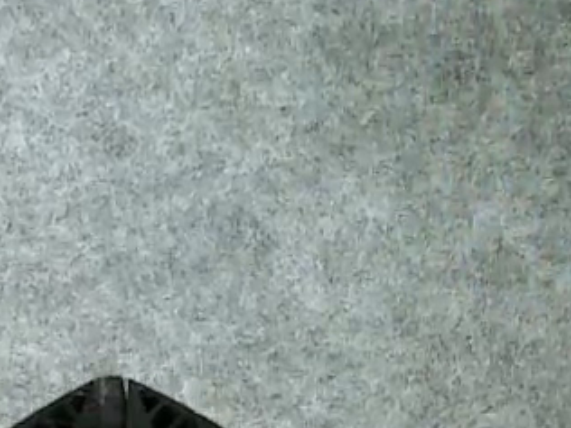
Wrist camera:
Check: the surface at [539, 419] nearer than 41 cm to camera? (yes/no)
yes

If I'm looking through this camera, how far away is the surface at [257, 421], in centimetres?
approximately 24.3 cm

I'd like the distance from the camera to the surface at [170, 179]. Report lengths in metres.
approximately 0.235 m

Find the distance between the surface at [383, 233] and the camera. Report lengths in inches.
approximately 9.6 in

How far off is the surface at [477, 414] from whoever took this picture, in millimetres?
approximately 251 mm

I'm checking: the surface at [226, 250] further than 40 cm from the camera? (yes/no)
no

